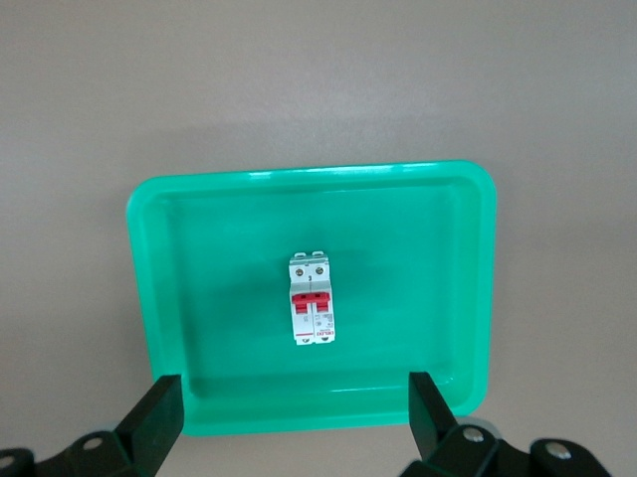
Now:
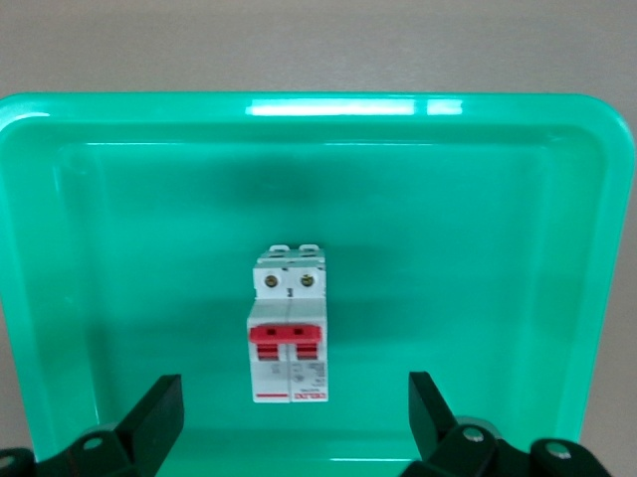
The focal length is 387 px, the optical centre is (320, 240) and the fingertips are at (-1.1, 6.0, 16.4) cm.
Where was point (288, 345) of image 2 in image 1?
[312, 304]
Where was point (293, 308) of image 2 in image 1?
[312, 286]
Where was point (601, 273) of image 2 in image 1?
[487, 258]
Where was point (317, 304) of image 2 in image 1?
[325, 283]
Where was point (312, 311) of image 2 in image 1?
[323, 287]
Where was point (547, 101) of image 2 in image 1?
[445, 165]
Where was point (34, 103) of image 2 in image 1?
[158, 183]
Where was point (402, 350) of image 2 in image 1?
[379, 312]
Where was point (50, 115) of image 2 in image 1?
[165, 188]
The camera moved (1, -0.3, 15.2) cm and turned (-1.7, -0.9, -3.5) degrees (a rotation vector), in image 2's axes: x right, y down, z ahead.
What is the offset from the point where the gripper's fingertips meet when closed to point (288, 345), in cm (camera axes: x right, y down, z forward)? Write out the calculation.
Same point in image 1: (312, 304)
Lens distortion: small
Corrected for the turn = (312, 304) rotated by (1.7, 0.9, 3.5) degrees = (315, 292)
Disparity in y = 292 - 345 = -53 px
Pixels from centre = 292 - 240 = 52 px
Depth = (focal length × move down - pixels from centre × move ahead) / disparity = (387 × (-0.3) - 52 × 15.2) / (-53) = (-116.1 - 790.4) / (-53) = -906.5 / (-53) = 17.1 cm
Right of the camera = (x - centre x) × depth / focal length = (288 - 320) × 17.1 / 387 = -1.4 cm
Down from the camera = (y - centre y) × depth / focal length = (345 - 240) × 17.1 / 387 = 4.6 cm
From the fingertips = (right, down, depth) - fingertips = (-1.4, 4.6, 17.1) - (-1.1, 6.0, 16.4) = (-0.3, -1.4, 0.7) cm
Is that point where the fingertips would close? maybe
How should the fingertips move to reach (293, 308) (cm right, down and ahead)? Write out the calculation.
Same point in image 1: (312, 286)
Lens distortion: small
Corrected for the turn = (312, 286) rotated by (1.7, 0.9, 3.5) degrees = (316, 274)
Disparity in y = 274 - 308 = -34 px
Pixels from centre = 274 - 240 = 34 px
Depth = (focal length × move down - pixels from centre × move ahead) / disparity = (387 × (-0.3) - 34 × 15.2) / (-34) = (-116.1 - 516.8) / (-34) = -632.9 / (-34) = 18.6 cm
Right of the camera = (x - centre x) × depth / focal length = (293 - 320) × 18.6 / 387 = -1.3 cm
Down from the camera = (y - centre y) × depth / focal length = (308 - 240) × 18.6 / 387 = 3.3 cm
From the fingertips = (right, down, depth) - fingertips = (-1.3, 3.3, 18.6) - (-1.1, 6.0, 16.4) = (-0.2, -2.7, 2.2) cm
Is that point where the fingertips would close? no
